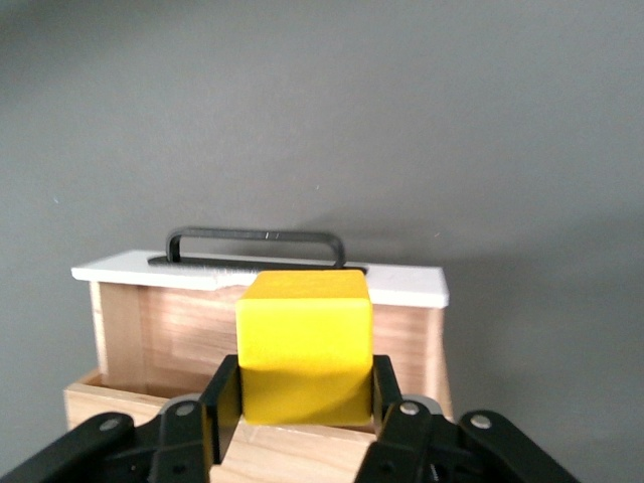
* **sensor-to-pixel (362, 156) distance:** 45.0 cm.
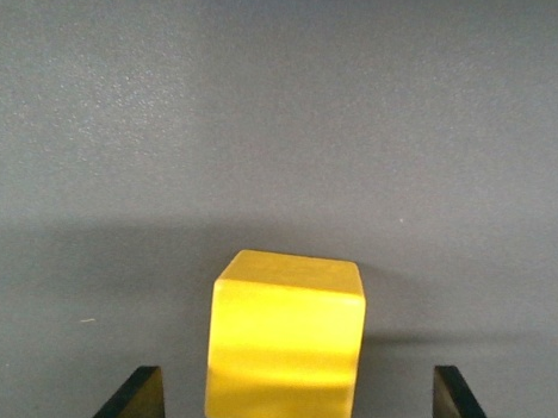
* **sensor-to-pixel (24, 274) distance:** 20.8 cm.
